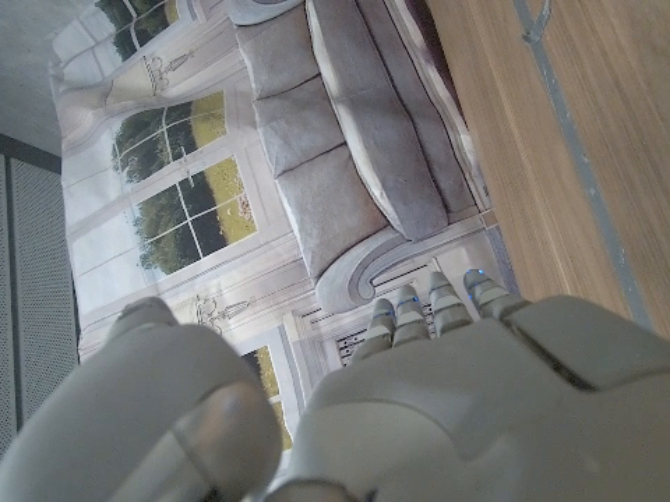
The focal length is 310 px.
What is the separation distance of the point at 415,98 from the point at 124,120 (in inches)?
25.03

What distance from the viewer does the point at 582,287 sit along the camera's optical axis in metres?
0.270

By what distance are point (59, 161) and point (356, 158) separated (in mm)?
1628

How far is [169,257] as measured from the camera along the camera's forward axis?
0.653 meters

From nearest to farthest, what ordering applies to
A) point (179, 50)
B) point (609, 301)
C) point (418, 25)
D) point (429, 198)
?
point (609, 301), point (429, 198), point (418, 25), point (179, 50)

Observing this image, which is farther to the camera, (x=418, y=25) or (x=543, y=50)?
(x=418, y=25)

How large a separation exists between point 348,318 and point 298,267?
5.04 inches

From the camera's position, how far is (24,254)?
1.267 meters

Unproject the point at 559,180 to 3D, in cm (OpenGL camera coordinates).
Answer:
(20.1, 5.8, -26.6)

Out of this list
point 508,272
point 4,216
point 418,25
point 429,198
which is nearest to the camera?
point 508,272

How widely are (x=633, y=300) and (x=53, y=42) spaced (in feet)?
4.234

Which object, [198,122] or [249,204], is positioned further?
[198,122]

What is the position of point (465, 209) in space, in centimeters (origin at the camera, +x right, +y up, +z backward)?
(22.1, 6.3, -51.1)

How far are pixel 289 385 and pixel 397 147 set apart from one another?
429mm

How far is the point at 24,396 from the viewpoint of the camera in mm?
1127

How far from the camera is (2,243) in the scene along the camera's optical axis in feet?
4.016

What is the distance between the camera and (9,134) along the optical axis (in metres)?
1.394

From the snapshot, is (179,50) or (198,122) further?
(179,50)

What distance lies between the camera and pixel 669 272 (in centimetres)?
16.9

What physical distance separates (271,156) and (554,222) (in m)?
0.482

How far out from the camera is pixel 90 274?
0.694 meters

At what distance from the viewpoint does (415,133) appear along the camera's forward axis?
554 mm

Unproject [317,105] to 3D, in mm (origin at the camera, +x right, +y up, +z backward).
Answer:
(-32, 264, -624)
